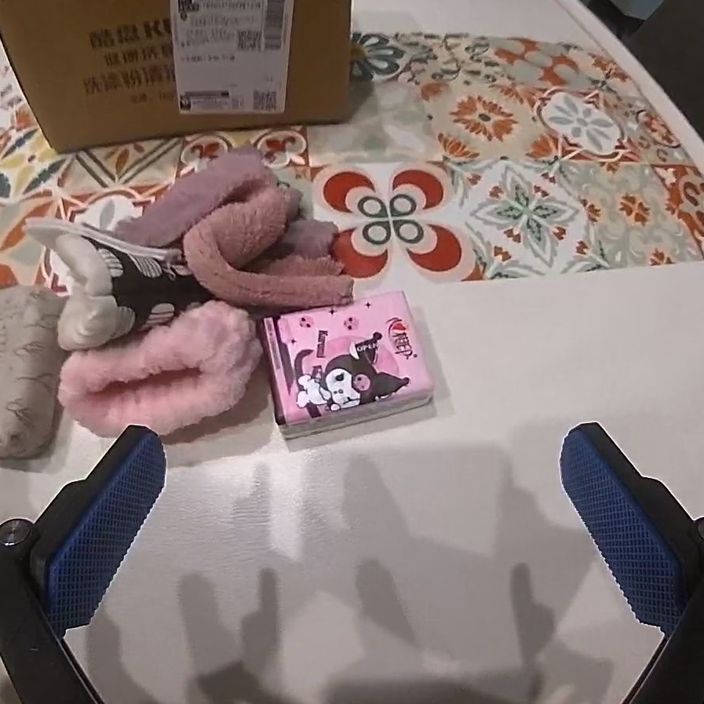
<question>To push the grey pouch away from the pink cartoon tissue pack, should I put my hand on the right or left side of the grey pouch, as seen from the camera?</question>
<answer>Right</answer>
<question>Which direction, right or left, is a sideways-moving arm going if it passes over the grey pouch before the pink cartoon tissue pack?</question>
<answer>Right</answer>
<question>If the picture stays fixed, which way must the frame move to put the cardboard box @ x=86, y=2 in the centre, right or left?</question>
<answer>Left</answer>
